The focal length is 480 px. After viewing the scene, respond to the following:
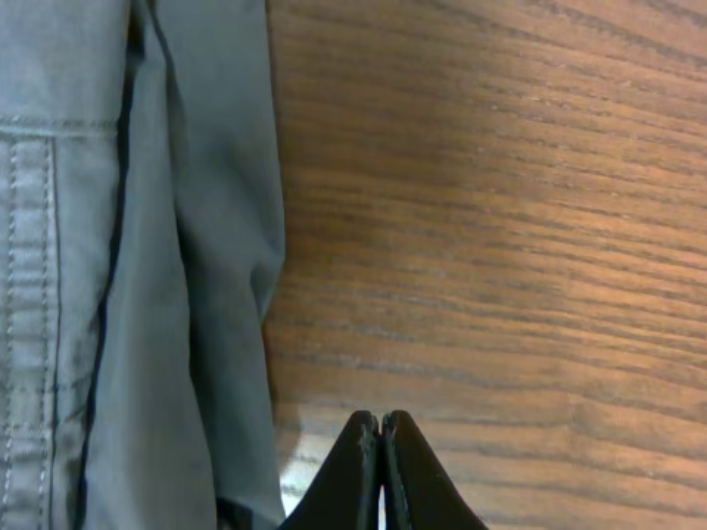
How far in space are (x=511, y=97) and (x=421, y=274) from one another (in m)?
0.06

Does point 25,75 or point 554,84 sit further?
point 554,84

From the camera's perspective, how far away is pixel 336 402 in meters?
0.14

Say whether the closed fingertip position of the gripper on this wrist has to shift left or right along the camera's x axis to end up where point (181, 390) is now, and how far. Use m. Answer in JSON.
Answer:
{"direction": "left", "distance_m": 0.050}

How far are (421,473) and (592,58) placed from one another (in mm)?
146

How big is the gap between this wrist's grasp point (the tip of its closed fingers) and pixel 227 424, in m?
0.06

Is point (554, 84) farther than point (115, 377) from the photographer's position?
Yes

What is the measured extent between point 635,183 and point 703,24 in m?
0.06

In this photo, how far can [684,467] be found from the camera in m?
0.16

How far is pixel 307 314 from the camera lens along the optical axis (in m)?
0.14

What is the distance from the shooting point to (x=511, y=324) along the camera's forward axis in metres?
0.15

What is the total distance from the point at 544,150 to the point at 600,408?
0.09 meters

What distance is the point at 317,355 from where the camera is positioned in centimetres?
14.4

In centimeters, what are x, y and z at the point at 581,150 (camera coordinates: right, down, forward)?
(7.4, -3.7, 15.2)

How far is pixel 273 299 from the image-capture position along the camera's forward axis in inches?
5.61

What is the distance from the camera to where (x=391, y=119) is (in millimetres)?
145

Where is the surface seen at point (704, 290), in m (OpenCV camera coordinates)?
(0.122, 0.009, 0.157)

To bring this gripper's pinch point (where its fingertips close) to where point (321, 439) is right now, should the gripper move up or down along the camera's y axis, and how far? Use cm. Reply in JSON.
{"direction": "down", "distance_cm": 1.9}

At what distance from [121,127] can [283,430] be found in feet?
0.31

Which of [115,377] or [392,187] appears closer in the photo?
[115,377]

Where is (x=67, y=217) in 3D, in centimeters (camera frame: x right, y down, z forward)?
(-6.7, -1.1, 11.5)

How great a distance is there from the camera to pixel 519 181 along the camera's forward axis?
0.15 meters

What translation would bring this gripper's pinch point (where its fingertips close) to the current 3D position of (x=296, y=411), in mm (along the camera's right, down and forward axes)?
(-21, 10, 49)

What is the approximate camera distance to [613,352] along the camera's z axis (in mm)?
154

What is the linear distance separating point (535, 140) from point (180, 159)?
0.11 meters
